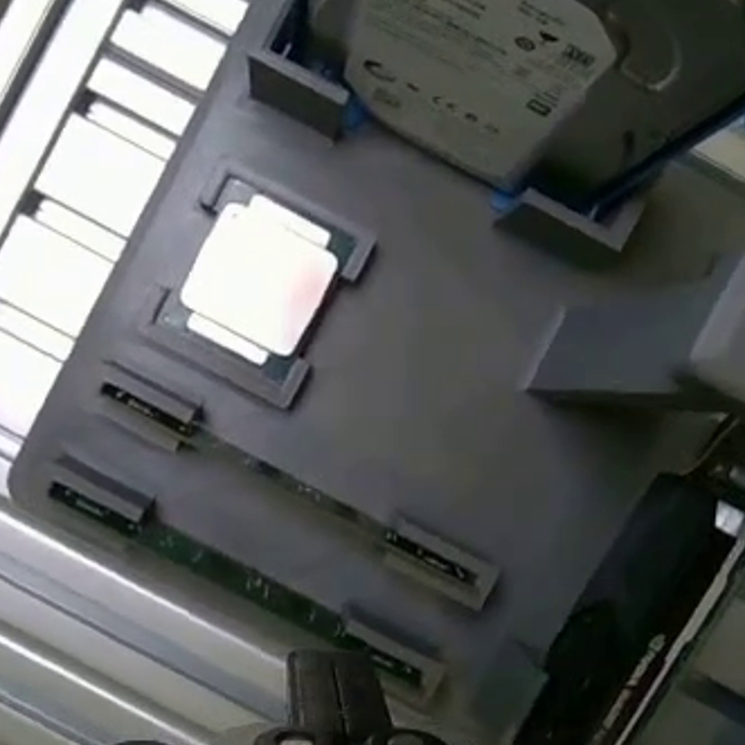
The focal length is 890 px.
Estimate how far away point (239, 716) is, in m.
0.314
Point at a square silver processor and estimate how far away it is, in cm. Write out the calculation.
Location: (264, 271)
Endpoints: (225, 348), (292, 215)
Apparent size = √((292 − 225)² + (348 − 215)²) = 149 px
Actual size ≈ 4.8 cm
Distance = focal length × actual size / apparent size = 890 × 4.8 / 149 = 28.7 cm
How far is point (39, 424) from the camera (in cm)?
30.6
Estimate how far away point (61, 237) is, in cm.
31.0
